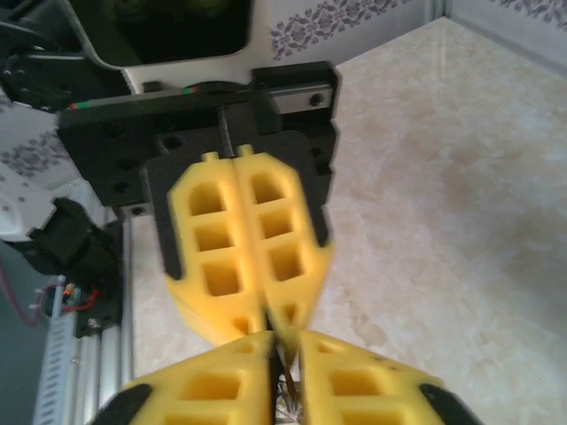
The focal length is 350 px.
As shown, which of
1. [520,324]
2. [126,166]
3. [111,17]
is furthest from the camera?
[520,324]

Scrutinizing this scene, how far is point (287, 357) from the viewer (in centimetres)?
9.5

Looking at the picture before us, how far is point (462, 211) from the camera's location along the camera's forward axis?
16.69 inches

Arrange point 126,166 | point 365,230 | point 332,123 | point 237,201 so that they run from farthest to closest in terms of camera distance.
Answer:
point 365,230 → point 332,123 → point 126,166 → point 237,201

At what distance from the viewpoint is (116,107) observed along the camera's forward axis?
11.3 cm

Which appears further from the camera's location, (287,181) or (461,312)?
(461,312)

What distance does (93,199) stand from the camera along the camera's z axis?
2.188 feet

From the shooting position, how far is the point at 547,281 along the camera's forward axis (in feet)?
1.144

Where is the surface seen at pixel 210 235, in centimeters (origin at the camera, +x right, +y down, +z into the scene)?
(-2.2, 0.6, 10.4)

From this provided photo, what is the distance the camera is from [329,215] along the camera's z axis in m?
0.481

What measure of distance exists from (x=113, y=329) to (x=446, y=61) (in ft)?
2.250

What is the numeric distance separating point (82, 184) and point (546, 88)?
0.831 meters

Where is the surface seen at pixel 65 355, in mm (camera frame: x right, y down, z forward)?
(-296, 189, 466)

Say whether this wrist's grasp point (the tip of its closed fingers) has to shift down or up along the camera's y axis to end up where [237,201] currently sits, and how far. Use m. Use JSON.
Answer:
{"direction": "up", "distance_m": 0.040}

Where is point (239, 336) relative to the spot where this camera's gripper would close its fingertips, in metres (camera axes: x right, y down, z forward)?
(-0.013, -0.003, 0.001)

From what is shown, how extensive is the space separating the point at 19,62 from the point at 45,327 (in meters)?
0.460

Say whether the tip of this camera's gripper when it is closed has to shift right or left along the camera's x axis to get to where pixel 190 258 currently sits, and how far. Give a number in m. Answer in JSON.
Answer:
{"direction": "left", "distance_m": 0.027}

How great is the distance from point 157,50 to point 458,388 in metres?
0.359

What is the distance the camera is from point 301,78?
0.135 m

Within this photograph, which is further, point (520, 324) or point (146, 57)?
point (520, 324)

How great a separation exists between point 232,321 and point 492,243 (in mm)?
385

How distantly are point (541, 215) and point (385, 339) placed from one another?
0.229 m

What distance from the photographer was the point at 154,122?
0.376 feet

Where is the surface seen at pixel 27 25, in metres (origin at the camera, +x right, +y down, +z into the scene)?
(-0.132, -0.098, 0.178)

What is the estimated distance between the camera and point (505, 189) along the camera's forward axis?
42.5 cm

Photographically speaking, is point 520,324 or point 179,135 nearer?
point 179,135

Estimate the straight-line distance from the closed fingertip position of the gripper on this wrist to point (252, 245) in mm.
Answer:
30
